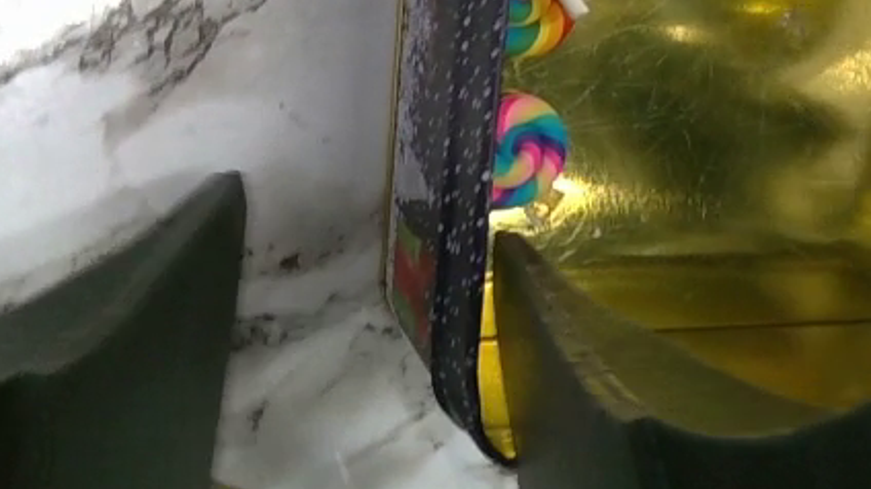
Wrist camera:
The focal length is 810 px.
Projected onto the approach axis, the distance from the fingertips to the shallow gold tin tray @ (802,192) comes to 4 cm.
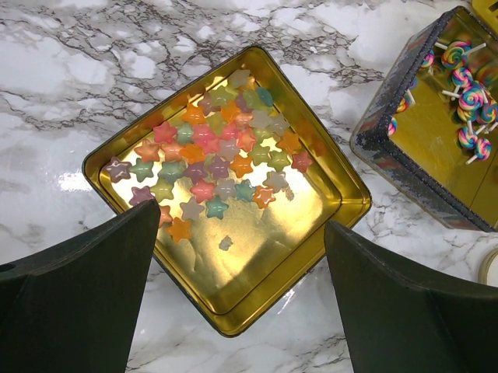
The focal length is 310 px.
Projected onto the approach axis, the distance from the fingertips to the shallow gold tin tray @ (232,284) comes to 3 cm.
